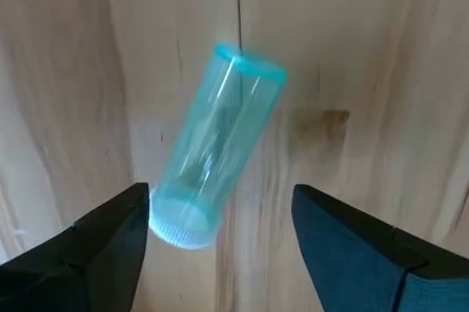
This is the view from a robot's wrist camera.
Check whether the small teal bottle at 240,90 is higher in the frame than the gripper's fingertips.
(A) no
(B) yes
(B)
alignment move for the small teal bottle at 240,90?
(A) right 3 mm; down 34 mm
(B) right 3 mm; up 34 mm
(B)
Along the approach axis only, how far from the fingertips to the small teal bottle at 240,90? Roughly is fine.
8 mm
